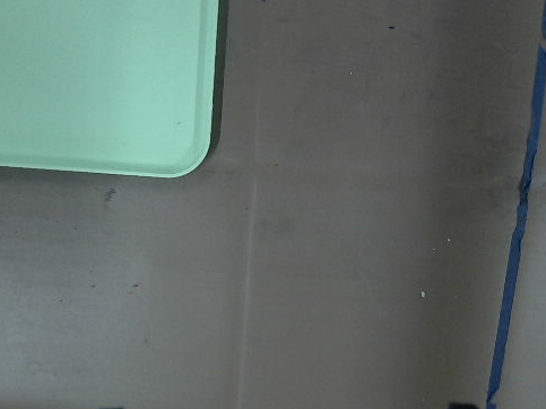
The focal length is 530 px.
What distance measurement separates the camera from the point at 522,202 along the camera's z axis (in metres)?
0.463

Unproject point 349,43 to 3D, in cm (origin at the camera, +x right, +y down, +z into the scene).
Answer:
(6.2, -13.0, 43.6)

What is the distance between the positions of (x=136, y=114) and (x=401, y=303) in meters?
0.279

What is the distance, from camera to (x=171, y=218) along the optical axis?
0.443 meters

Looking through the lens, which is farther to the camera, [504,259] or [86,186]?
[504,259]

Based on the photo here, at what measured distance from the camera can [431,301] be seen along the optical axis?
0.468 metres

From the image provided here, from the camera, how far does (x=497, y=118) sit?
45.2 cm

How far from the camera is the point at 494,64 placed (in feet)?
1.466

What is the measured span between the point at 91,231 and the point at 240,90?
0.172 meters

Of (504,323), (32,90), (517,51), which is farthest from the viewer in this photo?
(504,323)

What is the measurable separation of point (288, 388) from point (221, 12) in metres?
0.326

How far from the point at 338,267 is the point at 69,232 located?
0.233m

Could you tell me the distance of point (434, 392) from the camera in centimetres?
47.9

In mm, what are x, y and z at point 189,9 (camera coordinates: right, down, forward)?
(-67, -155, 422)

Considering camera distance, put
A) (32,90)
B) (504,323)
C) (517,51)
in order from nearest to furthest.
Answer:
(32,90) → (517,51) → (504,323)

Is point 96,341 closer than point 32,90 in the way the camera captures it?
No

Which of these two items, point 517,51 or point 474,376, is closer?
point 517,51

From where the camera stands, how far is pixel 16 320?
1.458 feet

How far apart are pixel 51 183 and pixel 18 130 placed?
49 millimetres

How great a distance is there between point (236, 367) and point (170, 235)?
13.3 cm

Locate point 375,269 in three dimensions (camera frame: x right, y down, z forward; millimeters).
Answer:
(89, 57, 461)

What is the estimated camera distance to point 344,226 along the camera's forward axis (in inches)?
17.90

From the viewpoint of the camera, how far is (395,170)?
0.452 metres
